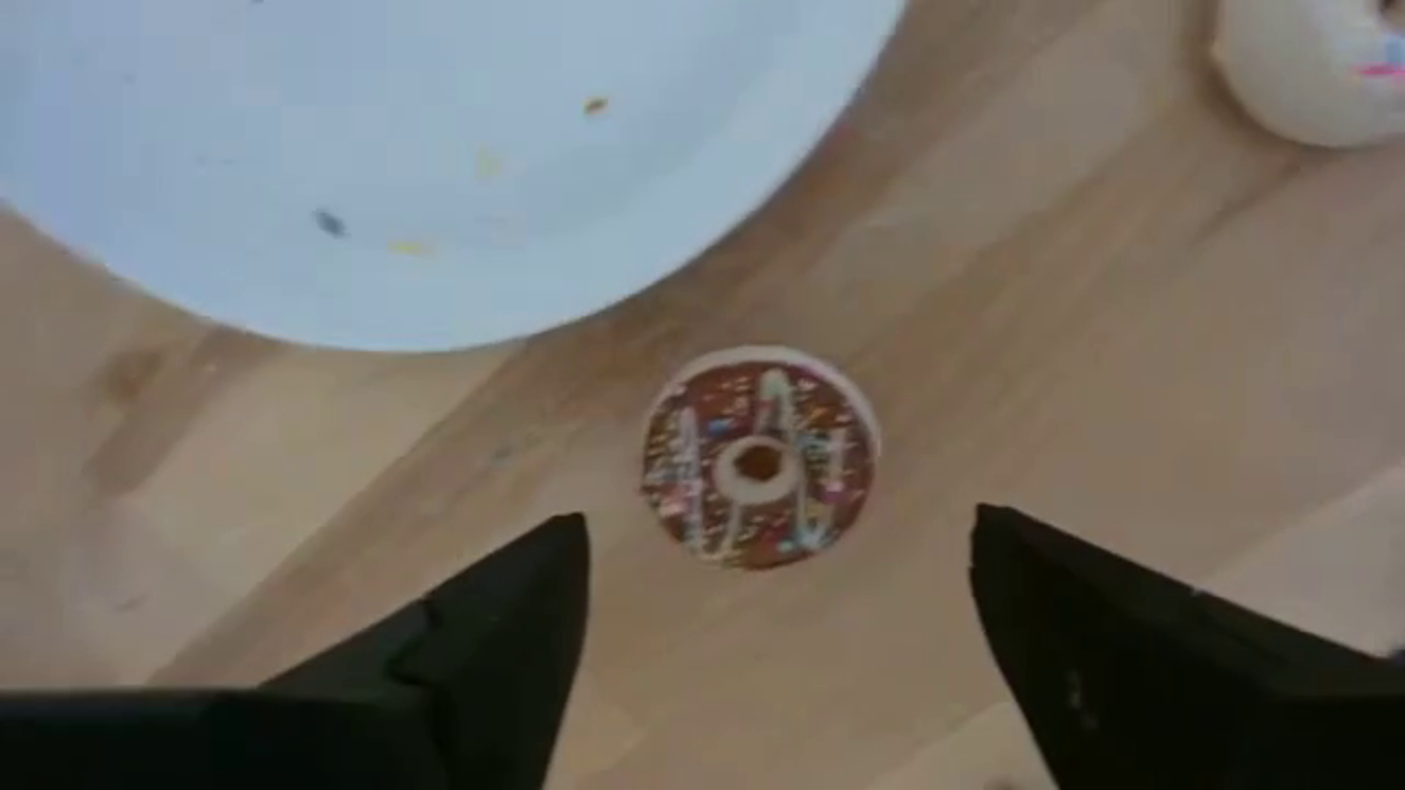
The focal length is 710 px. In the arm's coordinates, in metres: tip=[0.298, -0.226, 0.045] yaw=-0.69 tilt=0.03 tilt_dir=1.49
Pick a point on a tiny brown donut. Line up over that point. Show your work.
Tiny brown donut: pixel (760, 459)
Spot straight below the gripper: (761, 438)
Offset right in the image ~ -0.001 m
Offset up in the image ~ -0.006 m
Image right, in the arm's axes = (cos(yaw), sin(yaw)) = (cos(-0.69), sin(-0.69)) = (0.771, -0.637)
Image up, in the arm's axes = (-sin(yaw), cos(yaw)) = (0.637, 0.771)
Move = offset right * image right + offset up * image up = -0.001 * (0.771, -0.637) + (-0.006) * (0.637, 0.771) = (-0.005, -0.004) m
New position = tip + move = (0.298, -0.226) + (-0.005, -0.004) = (0.293, -0.230) m
Distance to move = sqrt((-0.005)**2 + (-0.004)**2) = 0.006 m
Lined up to begin with (within 0.02 m)? 0.006 < 0.02, so yes
